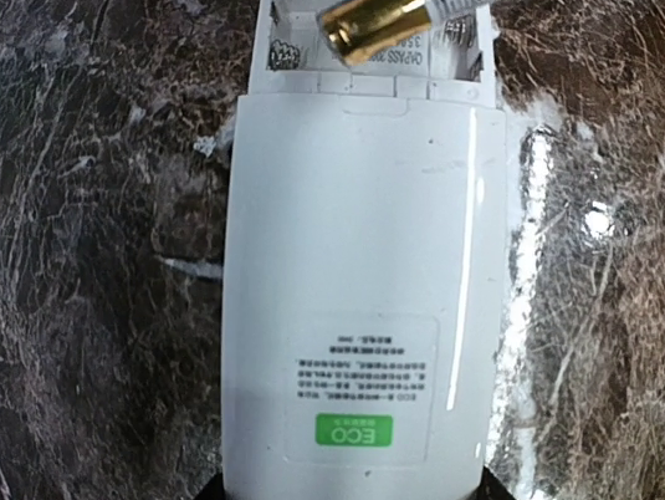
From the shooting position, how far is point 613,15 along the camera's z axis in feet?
0.321

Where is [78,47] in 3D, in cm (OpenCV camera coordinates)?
(-8.2, -6.6, 11.1)

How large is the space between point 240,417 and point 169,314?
3.6 centimetres

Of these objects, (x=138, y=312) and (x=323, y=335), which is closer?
(x=323, y=335)

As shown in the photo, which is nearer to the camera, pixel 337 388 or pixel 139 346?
pixel 337 388

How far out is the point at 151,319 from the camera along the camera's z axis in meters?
0.102

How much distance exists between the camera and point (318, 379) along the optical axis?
78 mm

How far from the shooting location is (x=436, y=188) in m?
0.078

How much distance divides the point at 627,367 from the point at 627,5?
0.110 metres

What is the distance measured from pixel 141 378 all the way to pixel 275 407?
4.5cm

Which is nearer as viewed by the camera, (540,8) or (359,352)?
(359,352)

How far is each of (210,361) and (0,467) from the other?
0.098 meters

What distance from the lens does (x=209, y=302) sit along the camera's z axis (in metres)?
0.101

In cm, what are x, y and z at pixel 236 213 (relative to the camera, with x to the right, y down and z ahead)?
(-1.8, -0.7, 8.1)

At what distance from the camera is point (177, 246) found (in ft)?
0.337

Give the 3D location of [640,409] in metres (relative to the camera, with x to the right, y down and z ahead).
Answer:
(0.084, 0.043, 0.089)

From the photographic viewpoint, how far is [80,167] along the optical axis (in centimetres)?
10.7

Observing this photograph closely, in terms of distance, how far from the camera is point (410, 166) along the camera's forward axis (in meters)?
0.078

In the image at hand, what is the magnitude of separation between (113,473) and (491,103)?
13.5cm

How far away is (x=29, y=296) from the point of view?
106 millimetres

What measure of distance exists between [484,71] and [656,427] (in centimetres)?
10.5
